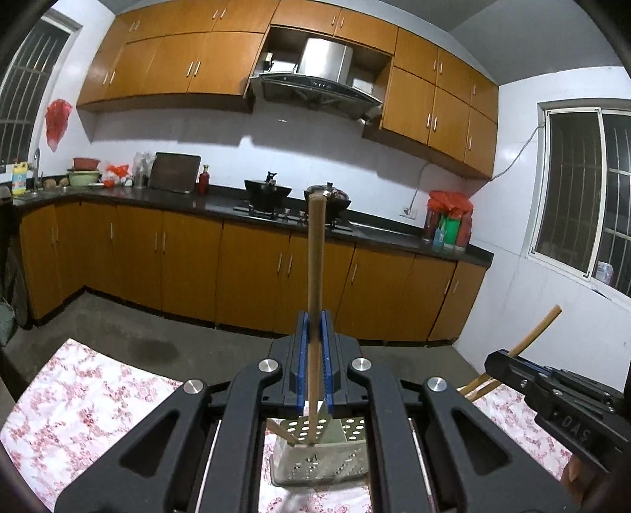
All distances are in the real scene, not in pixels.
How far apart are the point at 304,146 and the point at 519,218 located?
1742mm

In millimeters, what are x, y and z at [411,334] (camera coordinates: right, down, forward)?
(726, 588, 1663)

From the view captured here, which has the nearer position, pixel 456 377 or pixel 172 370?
pixel 172 370

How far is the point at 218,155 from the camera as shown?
1653 millimetres

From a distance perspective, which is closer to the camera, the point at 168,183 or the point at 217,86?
the point at 217,86

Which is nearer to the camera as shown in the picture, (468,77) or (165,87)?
(165,87)

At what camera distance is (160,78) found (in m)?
1.083

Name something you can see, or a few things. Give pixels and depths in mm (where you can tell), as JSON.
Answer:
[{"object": "wooden utensil handle", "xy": [316, 253]}, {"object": "floral tablecloth", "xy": [79, 403]}, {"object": "range hood", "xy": [316, 87], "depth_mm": 1231}, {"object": "perforated metal utensil holder", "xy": [316, 454], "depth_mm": 174}]

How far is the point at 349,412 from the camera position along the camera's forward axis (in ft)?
0.219

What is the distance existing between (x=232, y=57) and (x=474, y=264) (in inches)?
89.26

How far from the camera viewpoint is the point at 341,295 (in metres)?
1.478

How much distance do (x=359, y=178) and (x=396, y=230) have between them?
0.552 metres

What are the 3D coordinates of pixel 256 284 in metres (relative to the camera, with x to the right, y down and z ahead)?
(-0.341, 0.164, 1.384)

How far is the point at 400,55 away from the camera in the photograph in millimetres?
1245

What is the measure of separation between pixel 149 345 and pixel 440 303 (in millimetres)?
1960

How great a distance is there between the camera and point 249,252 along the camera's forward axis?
4.342 feet

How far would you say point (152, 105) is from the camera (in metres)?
1.341

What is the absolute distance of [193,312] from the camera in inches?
55.02
